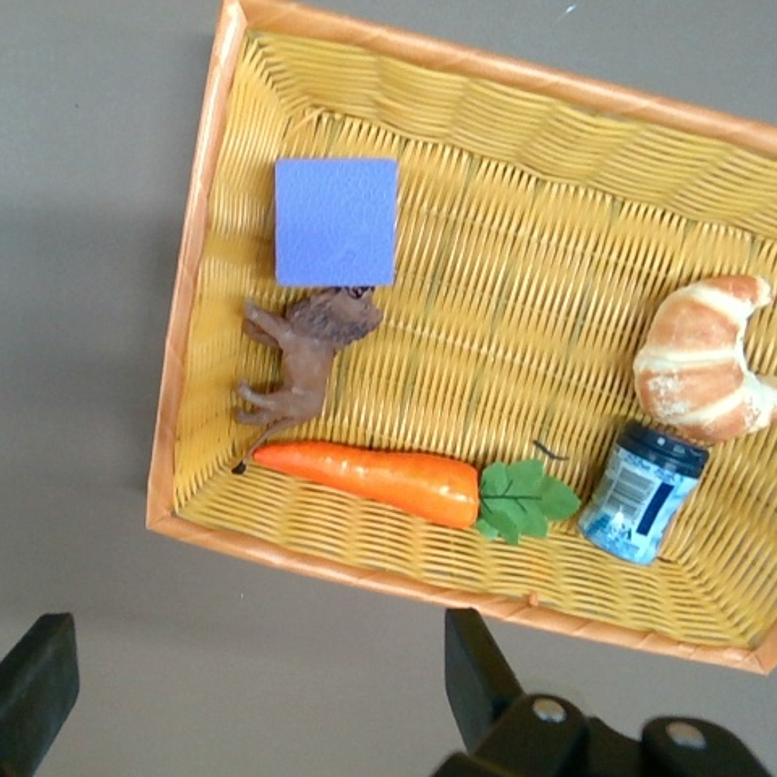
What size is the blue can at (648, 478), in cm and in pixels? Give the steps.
Real span ≈ 7.7 cm
Edge pixels: (613, 556), (668, 436)
Span in the image = √((668 - 613)² + (556 - 436)²) = 132 px
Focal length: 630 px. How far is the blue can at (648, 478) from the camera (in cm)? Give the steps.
Depth = focal length × real span / span in the image = 630 × 7.7 / 132 = 36.8 cm
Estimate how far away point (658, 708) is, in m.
0.452
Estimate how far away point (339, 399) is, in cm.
39.8
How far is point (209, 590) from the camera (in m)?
0.438
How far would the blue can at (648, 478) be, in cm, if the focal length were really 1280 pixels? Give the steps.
Depth = focal length × real span / span in the image = 1280 × 7.7 / 132 = 74.7 cm
